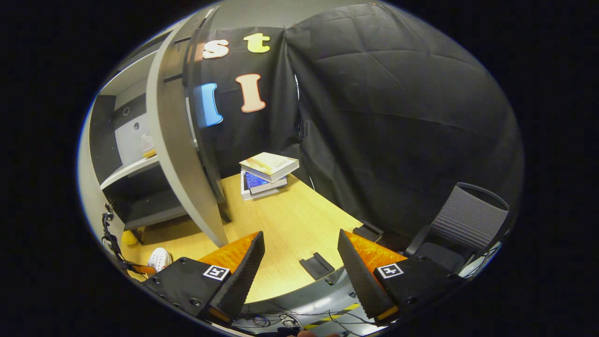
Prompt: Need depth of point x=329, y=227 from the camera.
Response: 41.4 centimetres

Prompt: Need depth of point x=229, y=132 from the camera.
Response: 72.5 centimetres

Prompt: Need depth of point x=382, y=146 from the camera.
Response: 55.2 centimetres

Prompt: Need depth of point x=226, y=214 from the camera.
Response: 46.5 centimetres

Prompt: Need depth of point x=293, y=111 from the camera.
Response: 86.5 centimetres

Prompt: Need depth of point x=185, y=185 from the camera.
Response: 15.0 centimetres

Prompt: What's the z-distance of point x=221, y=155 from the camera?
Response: 73.2 centimetres

